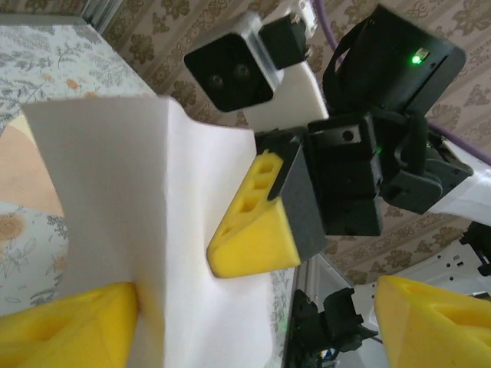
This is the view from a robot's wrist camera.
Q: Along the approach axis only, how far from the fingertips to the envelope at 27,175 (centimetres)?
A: 26.5 cm
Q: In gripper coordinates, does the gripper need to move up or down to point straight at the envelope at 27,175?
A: down
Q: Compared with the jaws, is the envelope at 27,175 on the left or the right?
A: left
